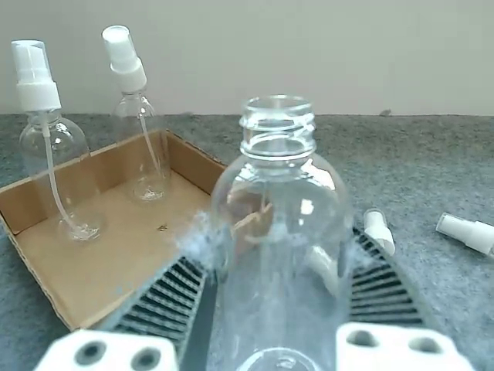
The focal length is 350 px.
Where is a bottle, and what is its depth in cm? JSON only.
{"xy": [52, 142], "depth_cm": 23.2}
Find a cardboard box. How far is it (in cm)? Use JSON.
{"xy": [86, 280], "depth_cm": 24.9}
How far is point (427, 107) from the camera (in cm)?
47.5
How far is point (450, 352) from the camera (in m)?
0.073
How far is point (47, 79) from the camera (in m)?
0.219
